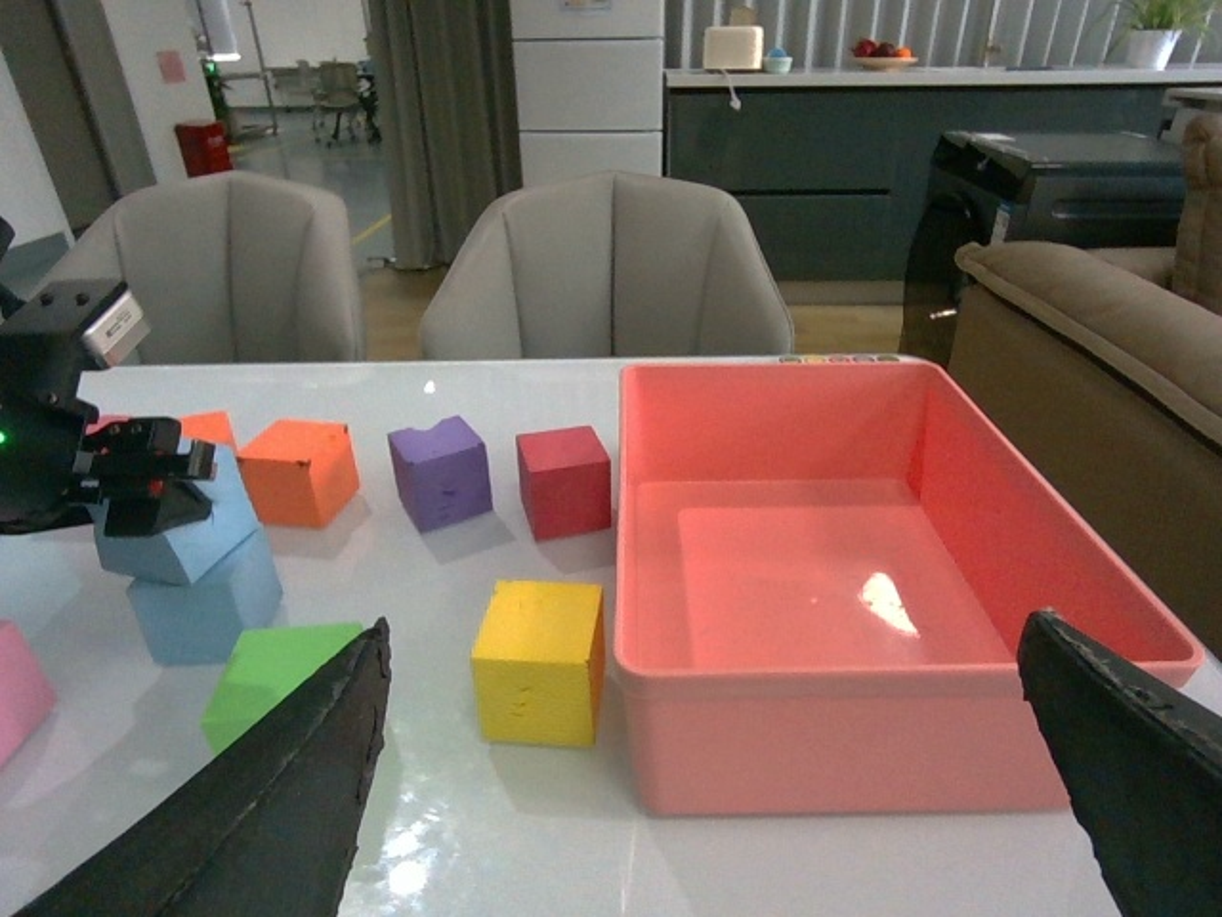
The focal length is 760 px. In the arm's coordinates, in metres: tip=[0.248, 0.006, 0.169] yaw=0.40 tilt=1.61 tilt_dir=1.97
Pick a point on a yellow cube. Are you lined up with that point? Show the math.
Yellow cube: pixel (539, 660)
Where the gripper would land, going straight down: below the picture
Error right in the picture ≈ -0.050 m
Error up in the picture ≈ 0.210 m
Picture right, in the arm's axes = (cos(yaw), sin(yaw)) = (cos(0.40), sin(0.40)) = (0.921, 0.389)
Picture up, in the arm's axes = (-sin(yaw), cos(yaw)) = (-0.389, 0.921)
Move = error right × picture right + error up × picture up = -0.050 × (0.921, 0.389) + 0.210 × (-0.389, 0.921) = (-0.128, 0.174) m
New position = tip + move = (0.248, 0.006) + (-0.128, 0.174) = (0.120, 0.180) m
Distance to move = √((-0.128)² + 0.174²) = 0.216 m
Lined up (within 0.02 m)? 0.216 ≥ 0.02, so no
